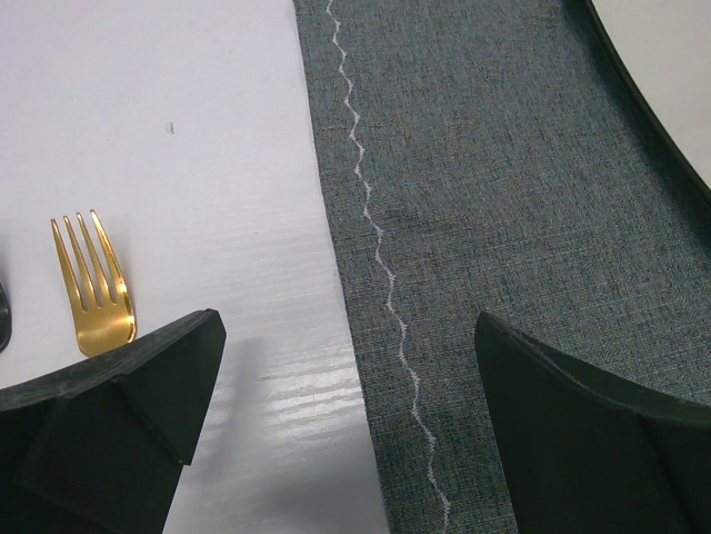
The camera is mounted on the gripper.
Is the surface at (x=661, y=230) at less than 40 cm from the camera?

yes

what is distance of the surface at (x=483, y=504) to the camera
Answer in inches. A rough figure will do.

The surface at (x=483, y=504) sits about 6 in away.

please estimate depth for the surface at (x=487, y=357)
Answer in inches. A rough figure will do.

Roughly 5 in from the viewpoint.

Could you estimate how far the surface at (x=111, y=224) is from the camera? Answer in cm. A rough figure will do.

20 cm.

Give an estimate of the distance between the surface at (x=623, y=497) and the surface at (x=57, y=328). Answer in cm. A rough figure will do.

Estimated: 20 cm.

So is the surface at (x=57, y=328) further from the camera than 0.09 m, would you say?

yes

